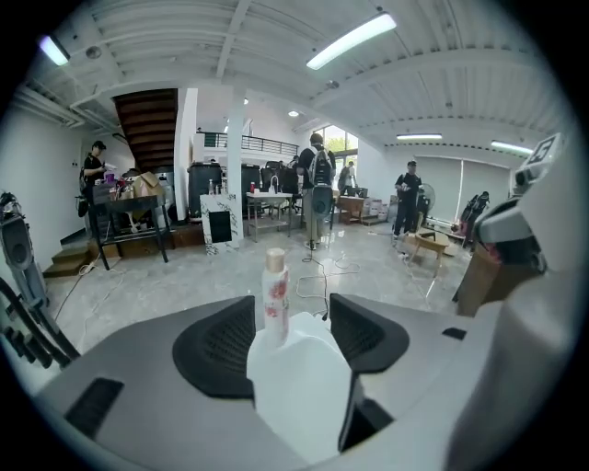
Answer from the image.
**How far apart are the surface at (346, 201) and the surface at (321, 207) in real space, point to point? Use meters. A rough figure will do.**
2.3 metres

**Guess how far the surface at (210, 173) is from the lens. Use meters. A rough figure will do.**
2.1 metres

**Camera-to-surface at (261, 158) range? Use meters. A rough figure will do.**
7.5 metres

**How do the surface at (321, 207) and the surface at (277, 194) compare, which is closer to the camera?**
the surface at (321, 207)

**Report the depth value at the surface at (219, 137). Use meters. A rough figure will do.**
6.1 metres

